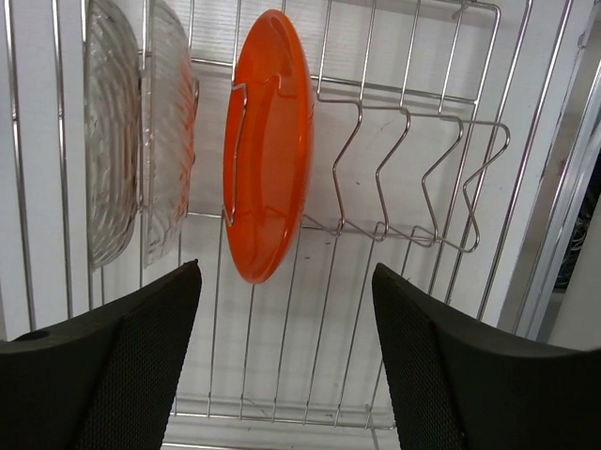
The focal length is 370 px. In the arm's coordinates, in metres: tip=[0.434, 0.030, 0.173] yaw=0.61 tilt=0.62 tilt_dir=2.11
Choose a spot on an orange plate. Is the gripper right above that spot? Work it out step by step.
Orange plate: pixel (272, 163)
Going straight down, the gripper lands at: (284, 249)
Error right in the image ≈ -0.006 m
Error up in the image ≈ 0.038 m
Image right, in the arm's axes = (cos(yaw), sin(yaw)) = (cos(0.61), sin(0.61)) = (0.820, 0.573)
Image up, in the arm's axes = (-sin(yaw), cos(yaw)) = (-0.573, 0.820)
Move = error right * image right + error up * image up = -0.006 * (0.820, 0.573) + 0.038 * (-0.573, 0.820) = (-0.027, 0.028) m
New position = tip + move = (0.434, 0.030) + (-0.027, 0.028) = (0.407, 0.058) m
Distance to move = sqrt((-0.027)^2 + 0.028^2) = 0.039 m
Lined up (within 0.02 m)? 0.039 >= 0.02, so no
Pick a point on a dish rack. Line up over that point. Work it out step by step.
Dish rack: pixel (423, 150)
Going straight down, the gripper lands at: (284, 249)
Error right in the image ≈ 0.115 m
Error up in the image ≈ 0.040 m
Image right, in the arm's axes = (cos(yaw), sin(yaw)) = (cos(0.61), sin(0.61)) = (0.820, 0.573)
Image up, in the arm's axes = (-sin(yaw), cos(yaw)) = (-0.573, 0.820)
Move = error right * image right + error up * image up = 0.115 * (0.820, 0.573) + 0.040 * (-0.573, 0.820) = (0.071, 0.099) m
New position = tip + move = (0.434, 0.030) + (0.071, 0.099) = (0.505, 0.129) m
Distance to move = sqrt(0.071^2 + 0.099^2) = 0.122 m
Lined up before moving (within 0.02 m)? 0.122 >= 0.02, so no
